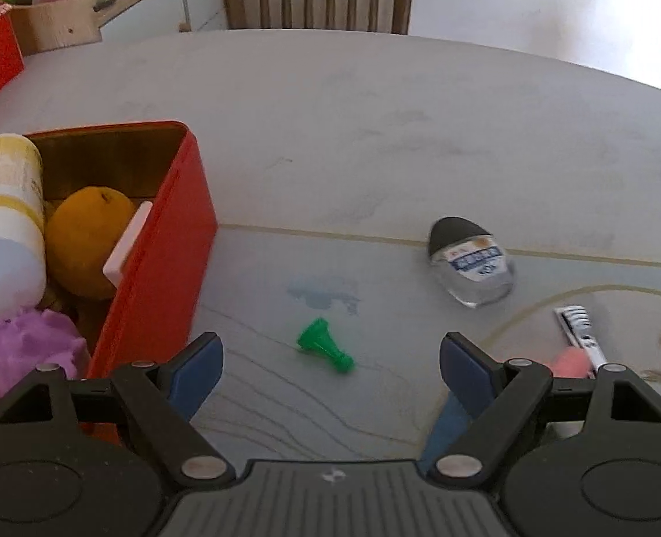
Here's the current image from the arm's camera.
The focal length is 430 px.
**Can you tell me whether the spot at (x=3, y=256) or the spot at (x=310, y=291) is closer to the camera?**
Closer: the spot at (x=3, y=256)

**How far from the camera would you say the spot at (x=559, y=108) is?**
Estimated at 32.6 cm.

**Which of these is closer to the viewer: the spot at (x=139, y=256) or the spot at (x=621, y=229)?**
Looks like the spot at (x=139, y=256).

**Judging from the image, how far is the spot at (x=310, y=291) from the spot at (x=27, y=127)?**
34.4 cm

**Can you tell how far the spot at (x=467, y=422) is from the camera?**
16.7 cm from the camera.

**Is it more than 20 cm from the camera to the spot at (x=27, y=127)? (yes/no)**
yes

**how far between the spot at (x=621, y=229) and the spot at (x=467, y=422)**
I'd say 17.2 cm.

